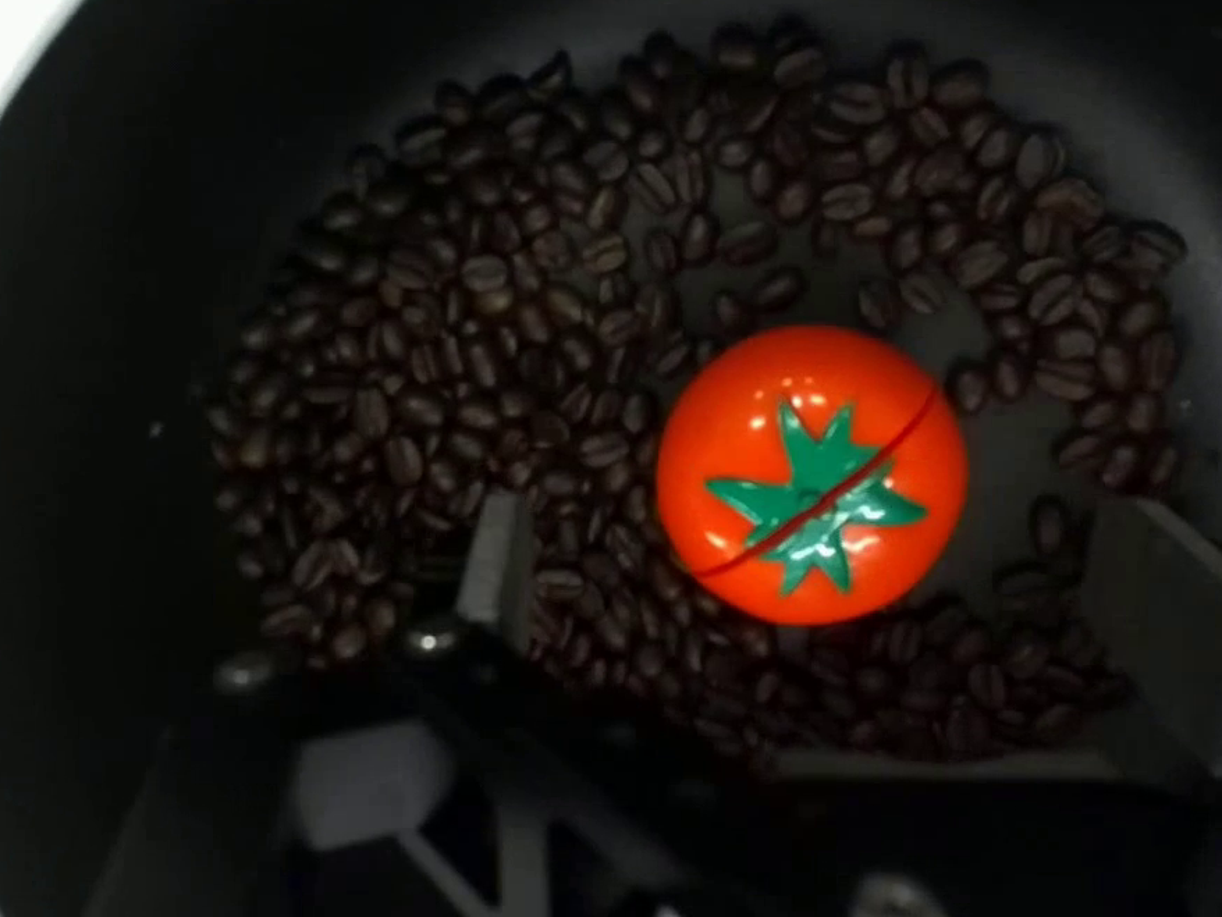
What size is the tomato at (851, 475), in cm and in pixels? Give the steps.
Physical size ~ 6.0 cm
Edges: (657, 475), (966, 475)
Size in pixels = 966 - 657 = 309 px
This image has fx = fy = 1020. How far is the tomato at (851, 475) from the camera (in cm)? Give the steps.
Distance from the camera = focal length * physical size / size in pixels = 1020 * 6.0 / 309 = 19.8 cm
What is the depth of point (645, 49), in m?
0.213
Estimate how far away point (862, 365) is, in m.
0.193
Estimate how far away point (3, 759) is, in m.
0.172
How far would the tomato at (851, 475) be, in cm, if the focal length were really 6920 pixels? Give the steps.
Distance from the camera = focal length * physical size / size in pixels = 6920 * 6.0 / 309 = 134.4 cm
